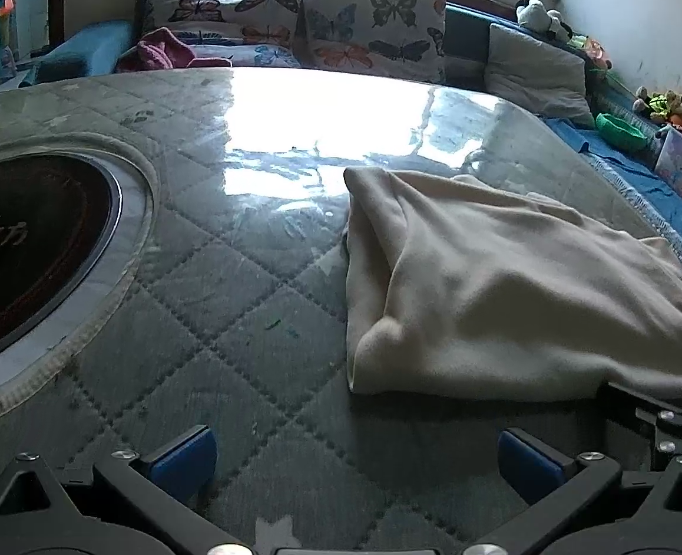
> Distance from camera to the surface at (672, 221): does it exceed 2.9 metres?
No
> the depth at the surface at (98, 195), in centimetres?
Roughly 25.6 centimetres
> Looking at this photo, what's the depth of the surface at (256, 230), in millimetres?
Roughly 245 millimetres
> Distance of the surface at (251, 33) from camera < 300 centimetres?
Yes
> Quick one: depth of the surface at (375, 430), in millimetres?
Roughly 161 millimetres
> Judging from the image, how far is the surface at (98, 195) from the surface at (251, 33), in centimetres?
Roughly 150.9 centimetres
